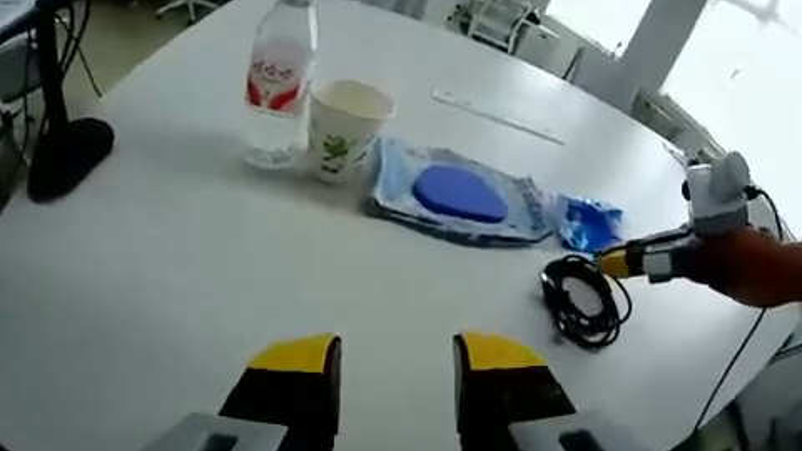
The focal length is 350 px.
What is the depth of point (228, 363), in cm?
17.2
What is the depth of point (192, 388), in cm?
15.1
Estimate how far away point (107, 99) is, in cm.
28.9
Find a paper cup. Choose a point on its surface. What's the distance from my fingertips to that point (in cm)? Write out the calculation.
Where the fingertips would meet: at (391, 319), depth ≈ 12.4 cm
Paper cup: at (348, 127), depth ≈ 28.2 cm
Forward = object depth − fingertip depth = 28.2 − 12.4 = 15.8 cm
Right of the fingertips ≈ -3.8 cm
Down from the fingertips ≈ -9.5 cm
Total distance = √(forward² + right² + down²) = √(15.8² + (-3.8)² + (-9.5)²) = 18.8 cm
